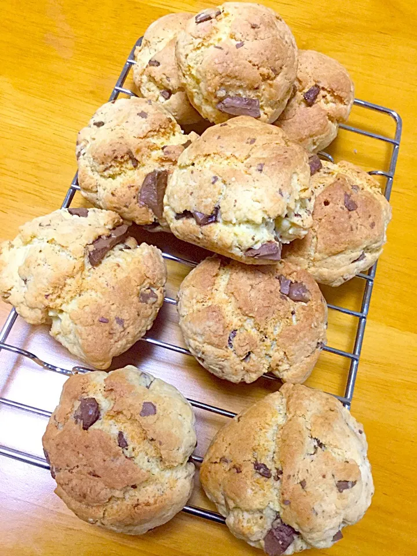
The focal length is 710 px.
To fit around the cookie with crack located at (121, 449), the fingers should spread 6.3 centimetres.
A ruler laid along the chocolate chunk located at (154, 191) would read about 2.2 centimetres.
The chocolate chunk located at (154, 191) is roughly 1.1 centimetres across.
